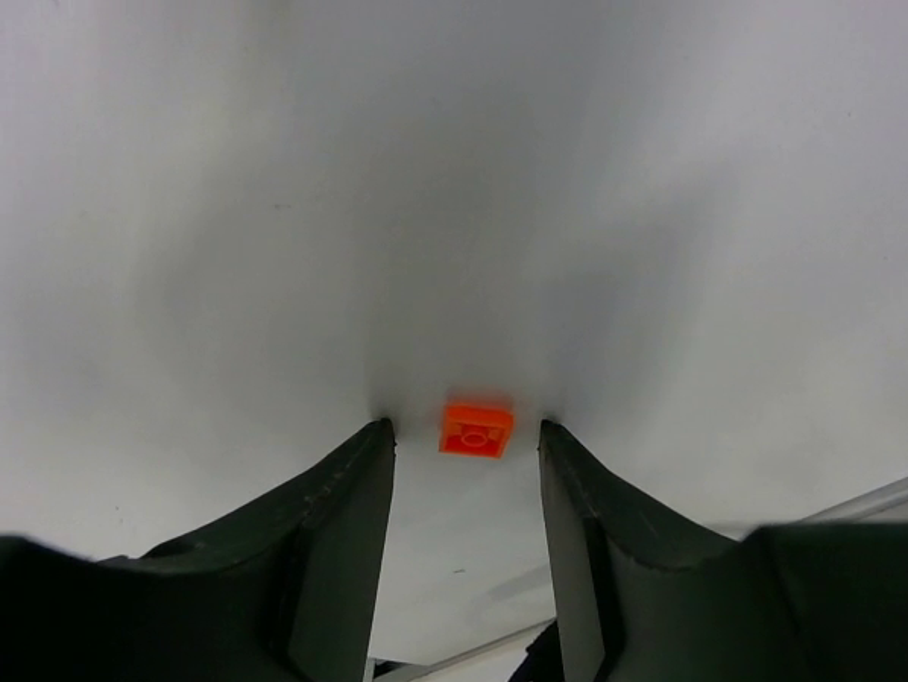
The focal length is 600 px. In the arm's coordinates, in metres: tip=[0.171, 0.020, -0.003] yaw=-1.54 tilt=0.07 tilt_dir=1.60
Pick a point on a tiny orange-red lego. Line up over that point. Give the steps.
Tiny orange-red lego: pixel (474, 429)
Spot straight below the gripper: (464, 434)
Error right in the picture ≈ 0.003 m
Error up in the picture ≈ 0.007 m
Picture right, in the arm's axes = (cos(yaw), sin(yaw)) = (cos(-1.54), sin(-1.54)) = (0.031, -1.000)
Picture up, in the arm's axes = (-sin(yaw), cos(yaw)) = (1.000, 0.031)
Move = error right · picture right + error up · picture up = 0.003 · (0.031, -1.000) + 0.007 · (1.000, 0.031) = (0.007, -0.003) m
Goal = tip + move = (0.171, 0.020) + (0.007, -0.003) = (0.178, 0.017) m
Length of the move = √(0.007² + (-0.003)²) = 0.008 m
Lined up before the move (within 0.02 m)? 0.008 < 0.02, so yes
